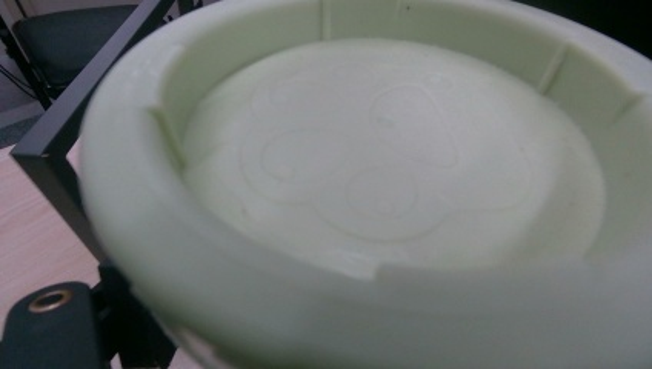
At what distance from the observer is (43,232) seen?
306mm

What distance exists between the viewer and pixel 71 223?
0.175 metres

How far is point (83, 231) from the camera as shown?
180 millimetres

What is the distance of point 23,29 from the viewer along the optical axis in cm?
91.6

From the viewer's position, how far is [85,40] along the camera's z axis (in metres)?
0.932

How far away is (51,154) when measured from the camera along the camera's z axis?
0.481 ft

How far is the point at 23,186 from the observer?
33.7 cm

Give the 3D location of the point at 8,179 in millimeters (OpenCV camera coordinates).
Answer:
(-326, -6, 340)

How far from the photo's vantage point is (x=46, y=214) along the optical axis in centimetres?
31.9

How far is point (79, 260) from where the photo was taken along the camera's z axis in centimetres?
29.3
